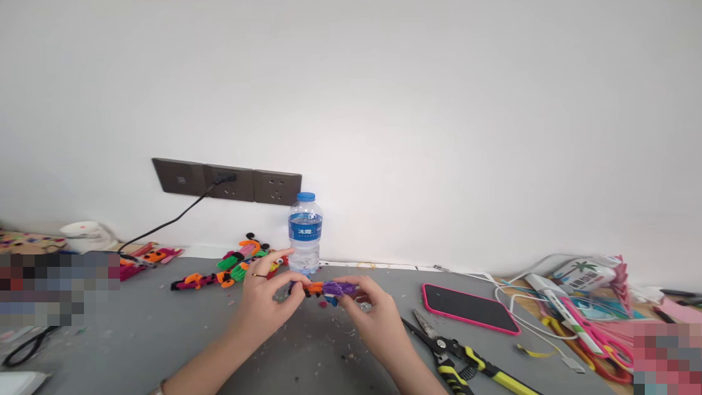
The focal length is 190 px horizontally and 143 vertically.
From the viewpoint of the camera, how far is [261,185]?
1.096ft

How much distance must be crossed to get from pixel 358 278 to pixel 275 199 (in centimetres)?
22.9

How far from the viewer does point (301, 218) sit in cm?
33.0

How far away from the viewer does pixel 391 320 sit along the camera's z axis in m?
0.226

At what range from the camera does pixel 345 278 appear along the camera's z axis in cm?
27.3

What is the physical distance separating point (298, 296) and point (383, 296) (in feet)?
0.366

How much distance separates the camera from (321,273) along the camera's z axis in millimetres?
401

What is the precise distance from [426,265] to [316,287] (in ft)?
1.087

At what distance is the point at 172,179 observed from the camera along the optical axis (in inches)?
12.41

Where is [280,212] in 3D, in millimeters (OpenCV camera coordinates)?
(-144, 40, 380)

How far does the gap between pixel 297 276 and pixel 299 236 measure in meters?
0.094

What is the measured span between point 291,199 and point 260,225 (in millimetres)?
125

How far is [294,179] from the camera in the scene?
1.096 feet

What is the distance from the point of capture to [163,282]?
29.9 centimetres

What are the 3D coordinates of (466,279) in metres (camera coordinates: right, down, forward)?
(0.264, 0.253, 0.466)

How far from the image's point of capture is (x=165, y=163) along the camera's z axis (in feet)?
0.995

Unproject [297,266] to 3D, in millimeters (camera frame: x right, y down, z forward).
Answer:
(-108, 184, 367)
